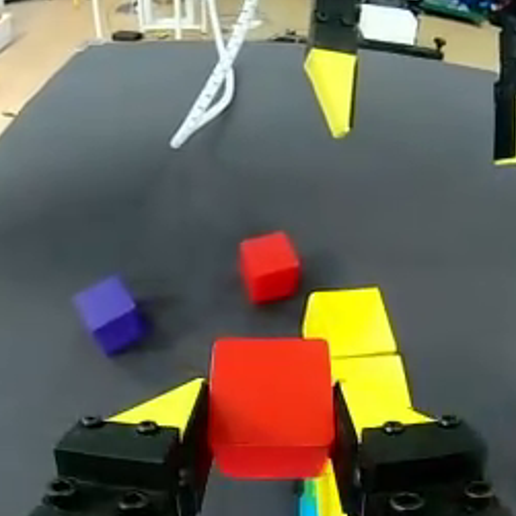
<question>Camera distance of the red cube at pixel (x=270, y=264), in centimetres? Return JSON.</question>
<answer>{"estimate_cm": 26.4}</answer>
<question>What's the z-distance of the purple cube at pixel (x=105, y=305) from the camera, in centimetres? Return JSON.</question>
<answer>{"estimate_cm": 23.3}</answer>
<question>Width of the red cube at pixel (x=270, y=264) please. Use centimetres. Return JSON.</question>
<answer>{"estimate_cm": 3.4}</answer>
